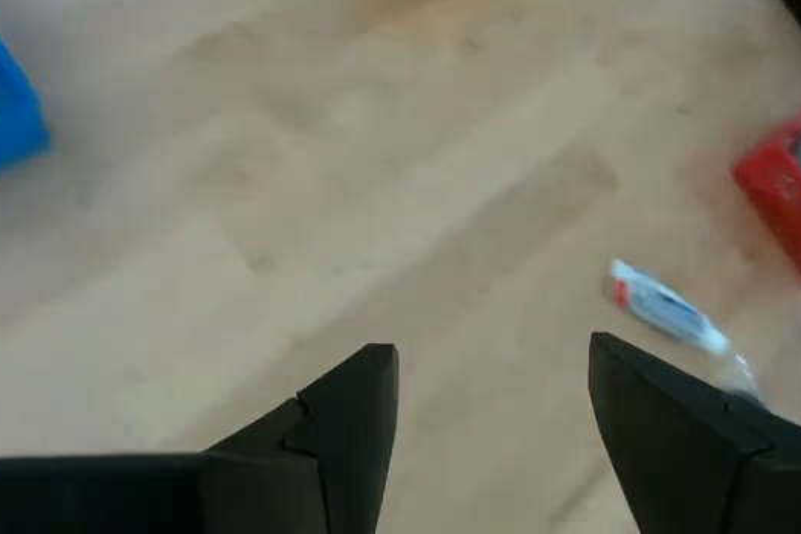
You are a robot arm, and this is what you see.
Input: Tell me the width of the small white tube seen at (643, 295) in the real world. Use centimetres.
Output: 2.8
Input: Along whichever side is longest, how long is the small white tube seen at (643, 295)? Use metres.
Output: 0.103
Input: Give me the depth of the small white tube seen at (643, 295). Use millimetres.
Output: 348
